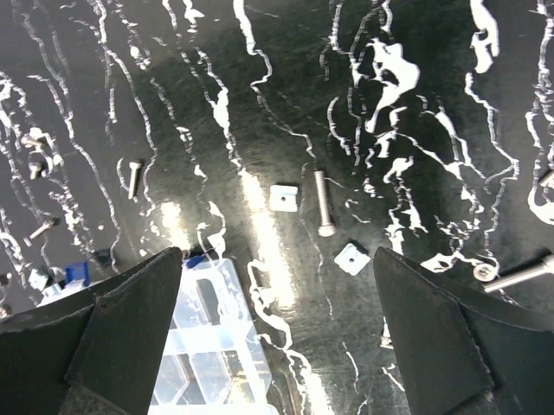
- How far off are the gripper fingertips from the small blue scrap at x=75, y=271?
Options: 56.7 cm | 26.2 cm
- 26.2 cm
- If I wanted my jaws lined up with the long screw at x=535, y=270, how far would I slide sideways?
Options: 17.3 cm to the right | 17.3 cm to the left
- 17.3 cm to the right
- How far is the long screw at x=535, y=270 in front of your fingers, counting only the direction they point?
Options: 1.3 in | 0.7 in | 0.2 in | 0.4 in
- 1.3 in
